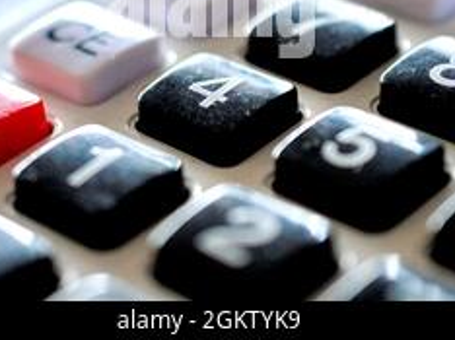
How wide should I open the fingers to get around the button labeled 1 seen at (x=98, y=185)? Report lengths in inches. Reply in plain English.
In reality, the button labeled 1 seen at (x=98, y=185) is 0.5 inches wide.
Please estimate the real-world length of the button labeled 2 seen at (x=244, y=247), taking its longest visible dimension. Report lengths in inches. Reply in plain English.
The longest visible dimension of the button labeled 2 seen at (x=244, y=247) is 0.5 inches.
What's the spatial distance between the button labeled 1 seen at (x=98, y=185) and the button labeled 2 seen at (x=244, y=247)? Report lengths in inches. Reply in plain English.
The estimated distance from the button labeled 2 seen at (x=244, y=247) to the button labeled 1 seen at (x=98, y=185) is 0.5 inches.
